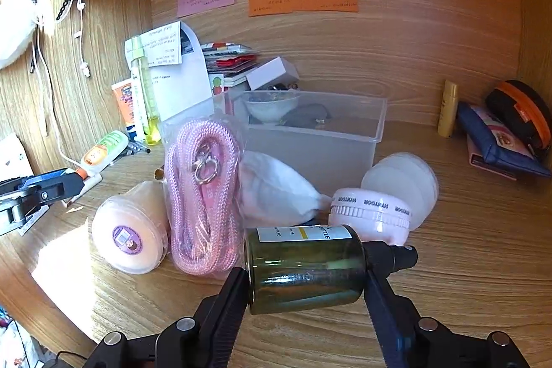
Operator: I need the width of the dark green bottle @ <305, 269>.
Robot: Approximately 5.1 cm.
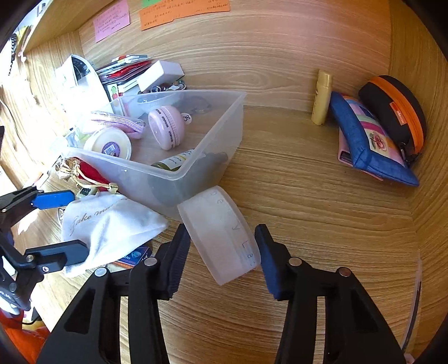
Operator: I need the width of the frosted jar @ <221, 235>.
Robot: Approximately 3.1 cm.
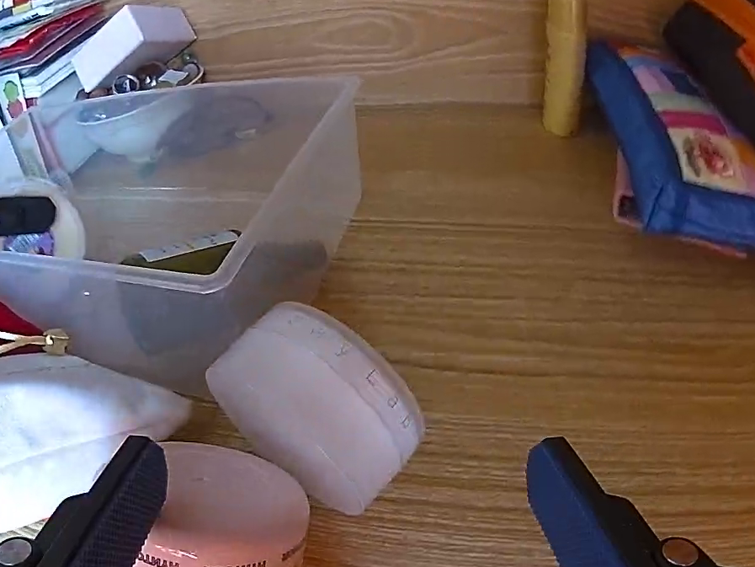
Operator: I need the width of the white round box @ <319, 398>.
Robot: Approximately 5.9 cm.
